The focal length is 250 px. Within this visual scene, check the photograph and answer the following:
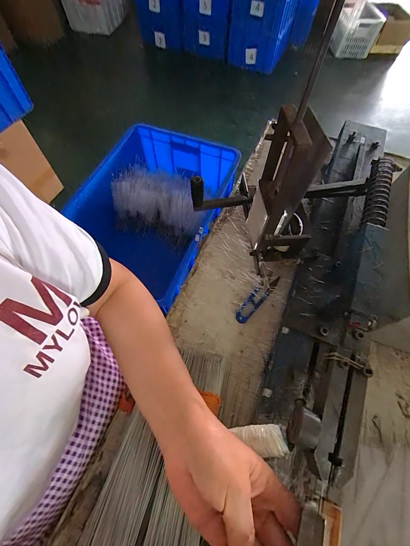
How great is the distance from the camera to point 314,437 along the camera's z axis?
22.1 cm

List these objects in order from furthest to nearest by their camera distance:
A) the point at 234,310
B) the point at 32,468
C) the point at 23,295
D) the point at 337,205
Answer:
the point at 337,205 → the point at 234,310 → the point at 32,468 → the point at 23,295

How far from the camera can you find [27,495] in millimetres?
223

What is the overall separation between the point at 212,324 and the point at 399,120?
6.077 ft

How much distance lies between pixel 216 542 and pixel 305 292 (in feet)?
1.037

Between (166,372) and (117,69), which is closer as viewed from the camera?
(166,372)

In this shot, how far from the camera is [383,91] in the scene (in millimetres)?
1410

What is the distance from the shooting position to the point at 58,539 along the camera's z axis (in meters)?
0.296

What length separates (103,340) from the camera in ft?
1.288

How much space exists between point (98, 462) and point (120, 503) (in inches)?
2.73

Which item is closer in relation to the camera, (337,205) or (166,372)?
(166,372)

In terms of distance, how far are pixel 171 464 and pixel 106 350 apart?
215mm

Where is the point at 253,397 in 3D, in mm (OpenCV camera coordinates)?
(72, 187, 367)

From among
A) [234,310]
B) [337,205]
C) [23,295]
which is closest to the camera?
[23,295]

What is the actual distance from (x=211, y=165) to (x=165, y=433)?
2.766 feet

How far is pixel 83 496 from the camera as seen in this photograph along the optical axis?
0.316m

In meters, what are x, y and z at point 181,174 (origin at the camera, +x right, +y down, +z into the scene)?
(-0.095, -0.394, 0.984)

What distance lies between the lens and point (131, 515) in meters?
0.269

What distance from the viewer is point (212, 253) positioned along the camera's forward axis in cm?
47.9

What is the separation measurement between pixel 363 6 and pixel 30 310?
2120mm

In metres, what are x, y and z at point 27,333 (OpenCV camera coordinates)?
(-0.143, 0.048, 0.197)

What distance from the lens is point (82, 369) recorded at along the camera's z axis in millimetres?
257

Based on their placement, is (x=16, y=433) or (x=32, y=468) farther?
(x=32, y=468)
